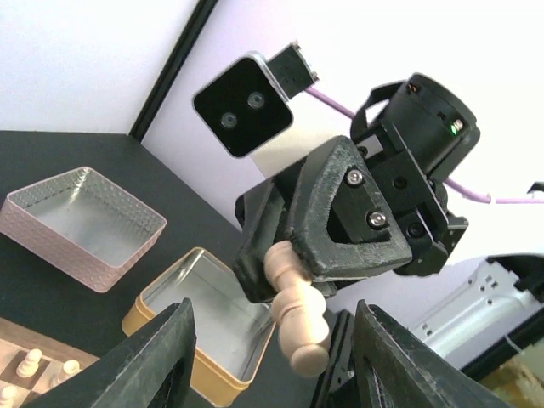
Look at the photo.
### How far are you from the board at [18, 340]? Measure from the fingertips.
13.9 inches.

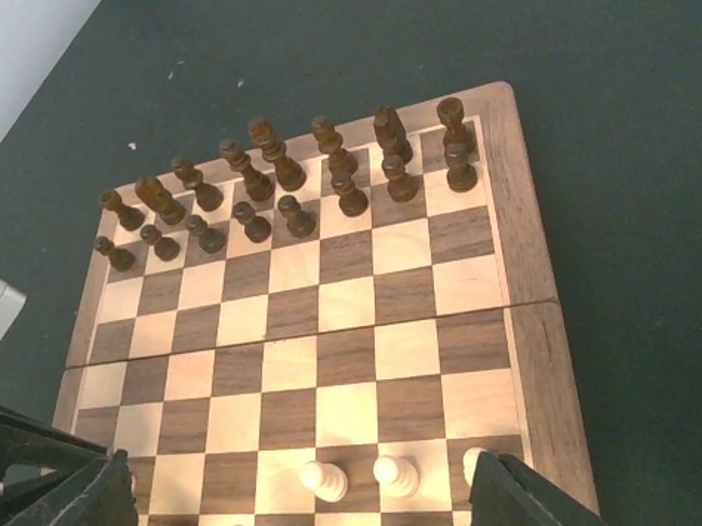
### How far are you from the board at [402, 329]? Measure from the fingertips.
7.7 inches.

